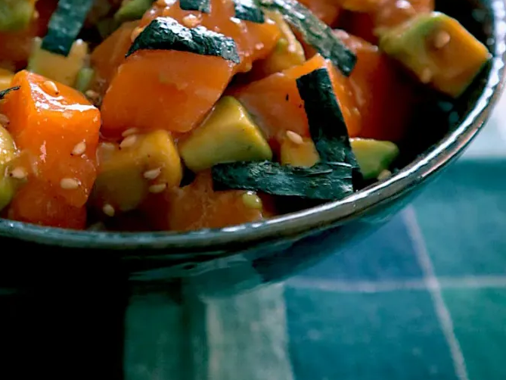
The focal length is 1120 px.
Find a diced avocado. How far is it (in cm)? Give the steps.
Pixel: (436, 51)
Opposite edges: (386, 30), (480, 69)
Size in pixels = √((480 − 386)² + (69 − 30)²) = 102 px
Physical size ≈ 2.2 cm
Distance from the camera = focal length × physical size / size in pixels = 1120 × 2.2 / 102 = 24.2 cm
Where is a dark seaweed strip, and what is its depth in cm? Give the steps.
Pixel: (285, 179)
Opposite edges: (211, 175), (352, 182)
Size in pixels = √((352 − 211)² + (182 − 175)²) = 141 px
Physical size ≈ 2.8 cm
Distance from the camera = focal length × physical size / size in pixels = 1120 × 2.8 / 141 = 22.2 cm
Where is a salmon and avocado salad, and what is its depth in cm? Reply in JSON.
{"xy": [150, 48], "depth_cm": 22.6}
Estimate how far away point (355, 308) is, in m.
0.251
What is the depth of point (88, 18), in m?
0.254
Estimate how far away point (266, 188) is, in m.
0.219
